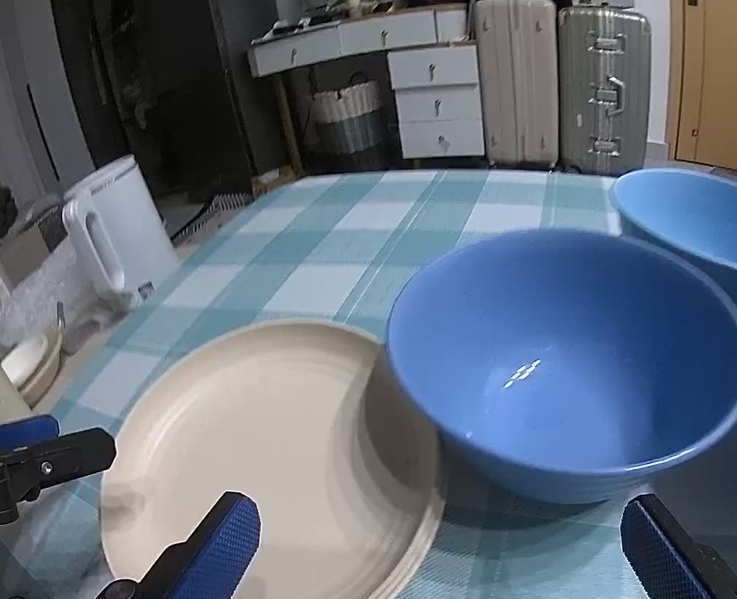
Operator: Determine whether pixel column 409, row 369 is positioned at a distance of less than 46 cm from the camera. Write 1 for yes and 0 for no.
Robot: 1
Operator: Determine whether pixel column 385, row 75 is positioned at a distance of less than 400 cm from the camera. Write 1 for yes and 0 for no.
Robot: 1
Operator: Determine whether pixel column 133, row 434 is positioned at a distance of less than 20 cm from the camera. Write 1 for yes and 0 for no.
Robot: 0
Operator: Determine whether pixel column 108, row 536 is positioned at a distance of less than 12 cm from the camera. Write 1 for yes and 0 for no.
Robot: 0
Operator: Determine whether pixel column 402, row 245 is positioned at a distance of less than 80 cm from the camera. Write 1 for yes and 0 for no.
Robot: 1
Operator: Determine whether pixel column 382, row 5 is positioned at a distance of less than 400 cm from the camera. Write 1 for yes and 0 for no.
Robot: 1
